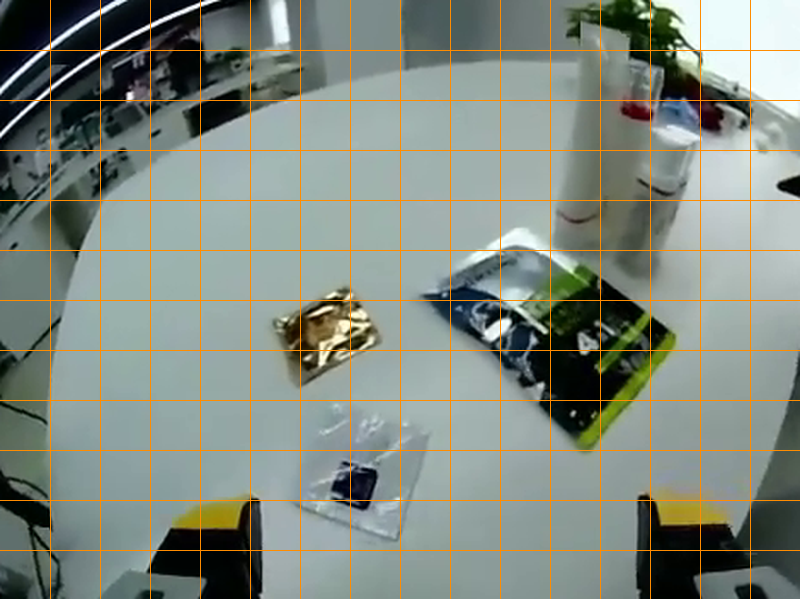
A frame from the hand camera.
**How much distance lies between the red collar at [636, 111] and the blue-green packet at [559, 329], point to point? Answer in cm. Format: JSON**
{"result_cm": 18.3}

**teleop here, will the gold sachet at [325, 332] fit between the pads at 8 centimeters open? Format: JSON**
{"result": true}

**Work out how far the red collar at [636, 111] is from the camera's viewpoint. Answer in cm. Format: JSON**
{"result_cm": 19.8}

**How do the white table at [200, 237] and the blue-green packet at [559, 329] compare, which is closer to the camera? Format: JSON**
{"result": "blue-green packet"}

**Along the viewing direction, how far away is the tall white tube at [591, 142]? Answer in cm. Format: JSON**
{"result_cm": 20.0}

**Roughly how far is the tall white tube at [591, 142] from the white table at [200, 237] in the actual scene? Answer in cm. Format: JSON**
{"result_cm": 40.0}

